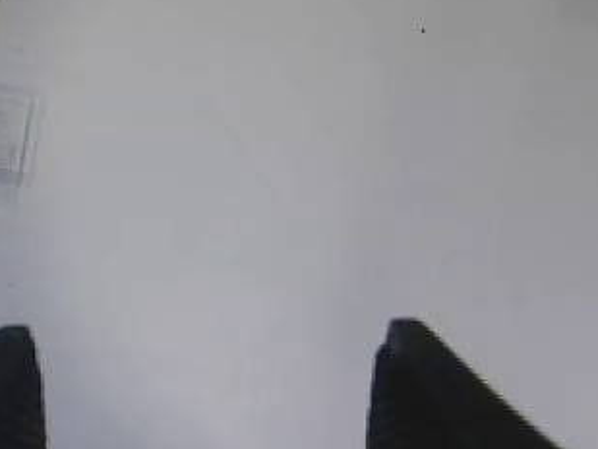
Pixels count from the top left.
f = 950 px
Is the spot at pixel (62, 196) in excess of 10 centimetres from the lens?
Yes
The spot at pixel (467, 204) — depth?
Close to 32.0 centimetres.
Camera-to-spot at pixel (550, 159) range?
About 32.3 centimetres.
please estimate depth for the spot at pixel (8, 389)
Somewhere near 9.8 centimetres.
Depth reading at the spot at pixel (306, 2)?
That's 29.9 centimetres.
